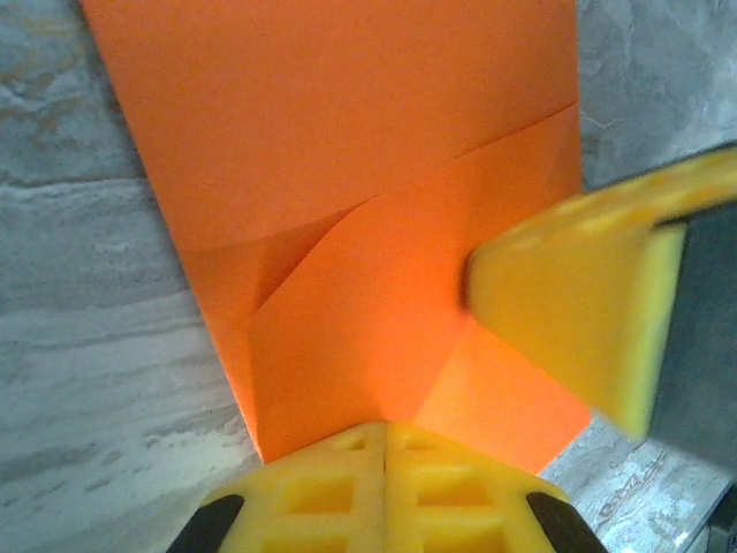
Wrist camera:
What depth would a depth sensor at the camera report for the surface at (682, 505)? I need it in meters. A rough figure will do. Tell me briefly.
The surface at (682, 505) sits 0.22 m from the camera.
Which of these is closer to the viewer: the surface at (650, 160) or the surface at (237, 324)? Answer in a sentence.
When the surface at (650, 160) and the surface at (237, 324) are compared by distance to the camera, the closer is the surface at (237, 324).
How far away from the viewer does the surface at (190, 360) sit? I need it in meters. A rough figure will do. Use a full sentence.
The distance between the camera and the surface at (190, 360) comes out to 0.07 m.
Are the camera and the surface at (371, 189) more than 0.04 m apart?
Yes
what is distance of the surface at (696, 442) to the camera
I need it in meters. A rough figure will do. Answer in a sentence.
Relative to the camera, the surface at (696, 442) sits at a depth of 0.07 m.
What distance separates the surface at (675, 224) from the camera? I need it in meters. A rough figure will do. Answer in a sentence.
From where the picture was taken, the surface at (675, 224) is about 0.07 m away.
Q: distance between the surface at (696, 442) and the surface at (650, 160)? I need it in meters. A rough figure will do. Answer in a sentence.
From the surface at (696, 442) to the surface at (650, 160) it is 0.09 m.
